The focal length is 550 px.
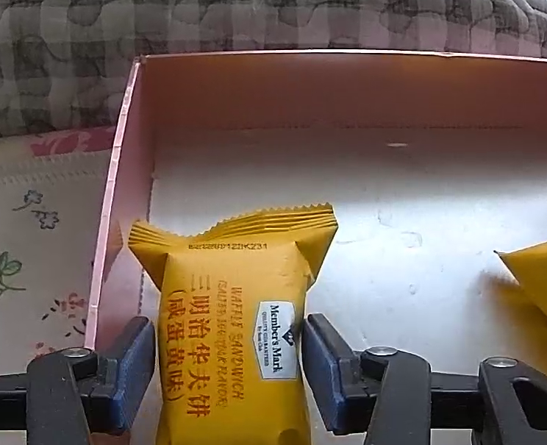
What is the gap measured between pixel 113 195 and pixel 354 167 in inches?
4.49

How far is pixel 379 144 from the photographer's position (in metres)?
0.26

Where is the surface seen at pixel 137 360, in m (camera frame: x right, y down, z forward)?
(-0.031, 0.032, 0.121)

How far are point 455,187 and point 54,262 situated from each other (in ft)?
0.59

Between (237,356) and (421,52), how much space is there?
16.3cm

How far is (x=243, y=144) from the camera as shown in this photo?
0.829 feet

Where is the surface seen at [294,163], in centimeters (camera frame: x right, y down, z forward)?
(1.0, -2.7, 24.8)

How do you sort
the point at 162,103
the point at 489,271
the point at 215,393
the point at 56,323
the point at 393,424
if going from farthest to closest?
the point at 162,103, the point at 489,271, the point at 56,323, the point at 215,393, the point at 393,424

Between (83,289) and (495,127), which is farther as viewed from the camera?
(495,127)

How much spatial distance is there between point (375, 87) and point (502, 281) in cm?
10.5

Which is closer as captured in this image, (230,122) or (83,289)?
(83,289)

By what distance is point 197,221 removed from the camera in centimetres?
22.8

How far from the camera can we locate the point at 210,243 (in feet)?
0.57

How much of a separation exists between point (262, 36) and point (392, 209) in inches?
3.92

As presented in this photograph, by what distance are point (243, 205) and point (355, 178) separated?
0.171 ft

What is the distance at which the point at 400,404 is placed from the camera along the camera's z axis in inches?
3.34

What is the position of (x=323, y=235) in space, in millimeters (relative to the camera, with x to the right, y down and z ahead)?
(17, 4, 183)

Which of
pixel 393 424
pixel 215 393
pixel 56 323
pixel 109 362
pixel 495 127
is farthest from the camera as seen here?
pixel 495 127

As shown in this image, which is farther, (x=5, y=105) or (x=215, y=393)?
(x=5, y=105)

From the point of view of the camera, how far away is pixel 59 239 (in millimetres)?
221

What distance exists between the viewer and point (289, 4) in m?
0.25

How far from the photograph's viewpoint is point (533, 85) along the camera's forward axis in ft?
0.81

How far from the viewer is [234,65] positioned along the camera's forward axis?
0.759 ft
